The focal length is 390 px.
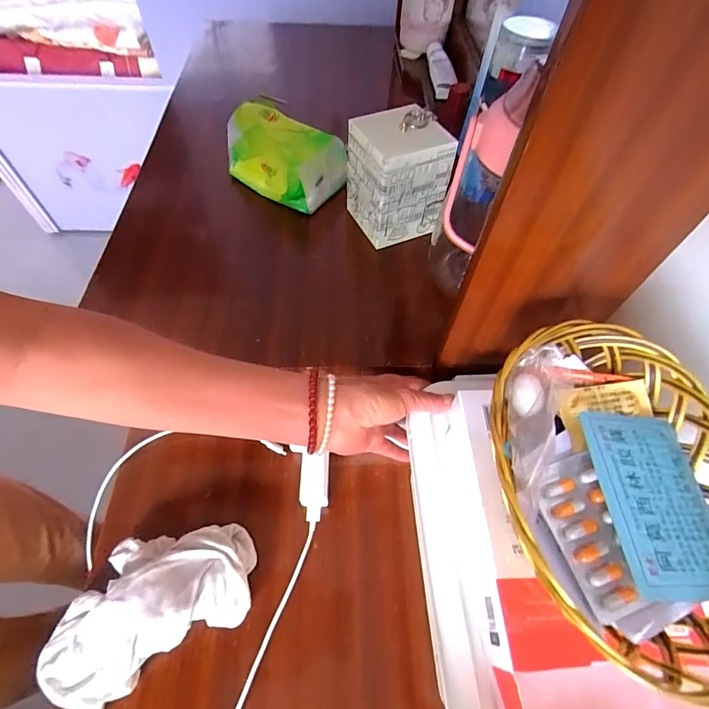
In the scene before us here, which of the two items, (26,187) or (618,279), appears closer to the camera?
(618,279)

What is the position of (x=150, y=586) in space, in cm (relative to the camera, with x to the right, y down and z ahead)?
(-18.5, 21.1, 35.0)

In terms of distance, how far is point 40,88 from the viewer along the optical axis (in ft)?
3.258

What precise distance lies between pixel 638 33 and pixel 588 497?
8.73 inches

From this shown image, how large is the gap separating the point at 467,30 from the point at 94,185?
3.750ft

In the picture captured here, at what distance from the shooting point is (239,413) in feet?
0.868

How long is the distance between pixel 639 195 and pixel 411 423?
242mm

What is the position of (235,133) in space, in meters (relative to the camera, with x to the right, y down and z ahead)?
(-0.141, -0.261, 0.457)

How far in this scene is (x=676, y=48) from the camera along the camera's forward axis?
152 millimetres

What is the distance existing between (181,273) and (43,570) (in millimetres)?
1108

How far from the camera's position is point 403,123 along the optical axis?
0.361m

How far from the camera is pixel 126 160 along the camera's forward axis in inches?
44.92

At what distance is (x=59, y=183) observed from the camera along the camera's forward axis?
117.1 centimetres

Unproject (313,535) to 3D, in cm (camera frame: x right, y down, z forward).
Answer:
(-4.4, 19.2, 41.1)

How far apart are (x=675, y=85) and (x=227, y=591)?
478mm

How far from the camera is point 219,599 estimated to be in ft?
1.217

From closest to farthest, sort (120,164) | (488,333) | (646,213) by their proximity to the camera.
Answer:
1. (646,213)
2. (488,333)
3. (120,164)

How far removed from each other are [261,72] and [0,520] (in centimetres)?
94.9

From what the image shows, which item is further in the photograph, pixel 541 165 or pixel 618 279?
pixel 618 279

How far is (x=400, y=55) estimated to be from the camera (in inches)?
24.85

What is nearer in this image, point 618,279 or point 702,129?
point 702,129

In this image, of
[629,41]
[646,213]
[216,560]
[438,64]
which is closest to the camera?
[629,41]

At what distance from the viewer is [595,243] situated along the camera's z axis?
0.768 ft
